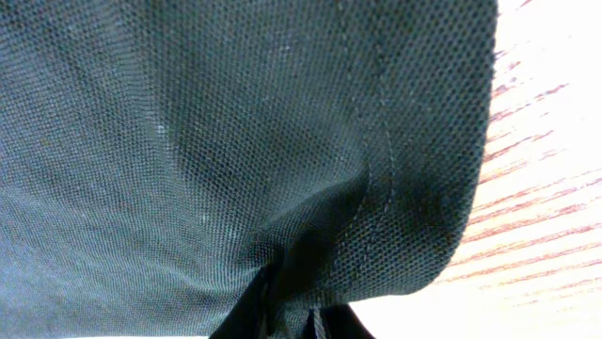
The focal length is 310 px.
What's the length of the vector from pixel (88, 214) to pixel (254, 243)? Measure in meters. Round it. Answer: ~0.05m
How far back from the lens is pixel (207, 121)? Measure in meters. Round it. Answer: ~0.06m
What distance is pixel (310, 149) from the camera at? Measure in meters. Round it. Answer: ~0.06m
